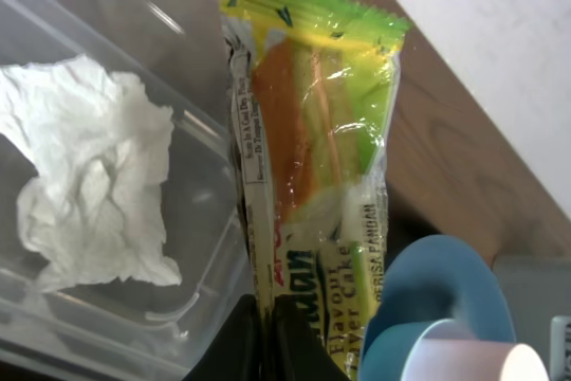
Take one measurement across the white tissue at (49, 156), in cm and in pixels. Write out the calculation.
Actual size ~ 10.7 cm
Edges: (45, 64), (56, 289)
Size in the image = sqrt((56 - 45)**2 + (289 - 64)**2) = 225 px
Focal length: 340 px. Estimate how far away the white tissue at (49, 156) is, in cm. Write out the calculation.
Distance from the camera = focal length * actual size / size in the image = 340 * 10.7 / 225 = 16.2 cm
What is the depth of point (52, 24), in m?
0.18
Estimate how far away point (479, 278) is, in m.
0.30
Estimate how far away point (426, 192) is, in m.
0.35
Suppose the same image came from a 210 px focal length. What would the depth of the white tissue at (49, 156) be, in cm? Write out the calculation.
Distance from the camera = focal length * actual size / size in the image = 210 * 10.7 / 225 = 10.0 cm
